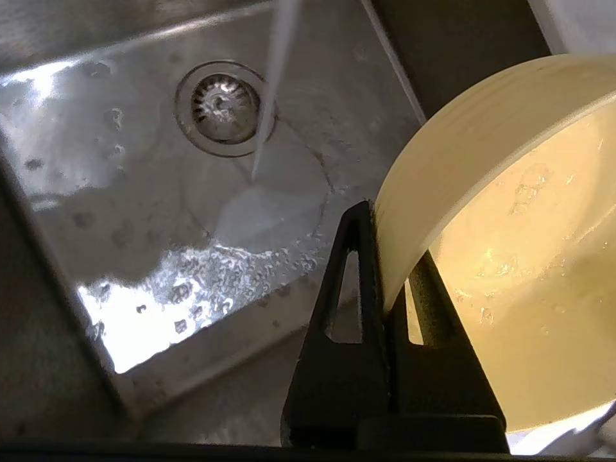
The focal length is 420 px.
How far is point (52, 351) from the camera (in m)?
0.348
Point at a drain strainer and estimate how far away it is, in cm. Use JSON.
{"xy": [220, 87], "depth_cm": 49.9}
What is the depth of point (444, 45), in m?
0.487
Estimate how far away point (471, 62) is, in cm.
46.7
